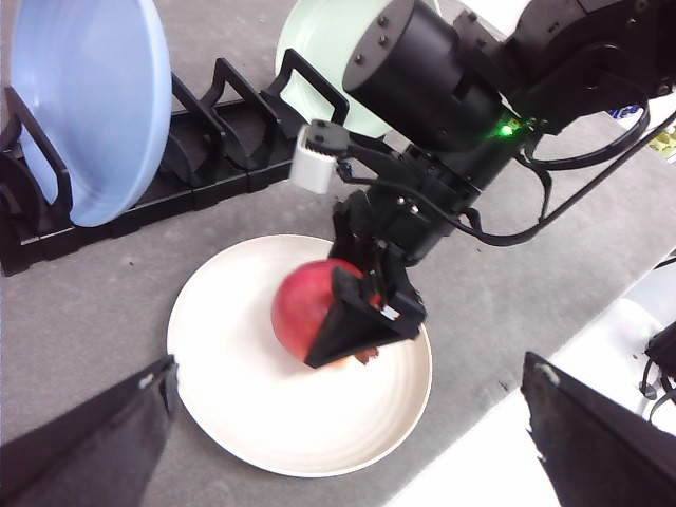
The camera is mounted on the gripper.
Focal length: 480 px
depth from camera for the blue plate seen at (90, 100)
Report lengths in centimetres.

about 38.4 cm

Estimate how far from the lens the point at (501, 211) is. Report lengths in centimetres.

about 59.3 cm

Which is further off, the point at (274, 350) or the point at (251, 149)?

the point at (251, 149)

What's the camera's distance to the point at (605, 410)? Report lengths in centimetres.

about 9.6 cm

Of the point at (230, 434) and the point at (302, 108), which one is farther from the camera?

the point at (302, 108)

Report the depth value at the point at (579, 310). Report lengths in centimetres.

about 52.4 cm

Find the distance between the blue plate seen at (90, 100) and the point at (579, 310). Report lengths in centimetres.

about 51.1 cm

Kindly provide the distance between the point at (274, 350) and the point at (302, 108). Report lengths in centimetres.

about 30.3 cm

